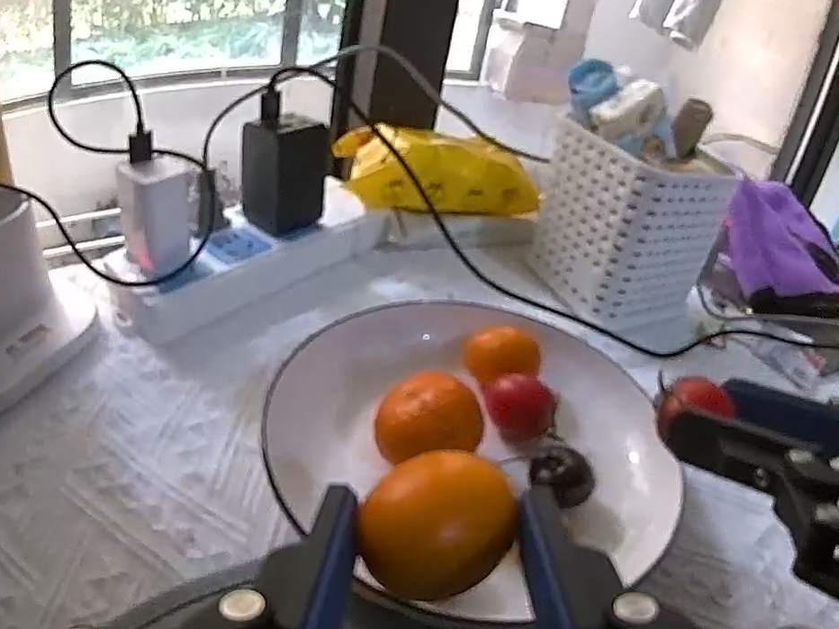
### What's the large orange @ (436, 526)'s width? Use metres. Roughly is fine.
about 0.03m

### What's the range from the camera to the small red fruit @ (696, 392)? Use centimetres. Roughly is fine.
about 17cm

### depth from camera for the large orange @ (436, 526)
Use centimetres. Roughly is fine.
about 11cm

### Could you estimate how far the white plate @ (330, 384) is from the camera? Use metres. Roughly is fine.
about 0.24m

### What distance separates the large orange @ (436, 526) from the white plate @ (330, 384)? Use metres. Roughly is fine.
about 0.15m

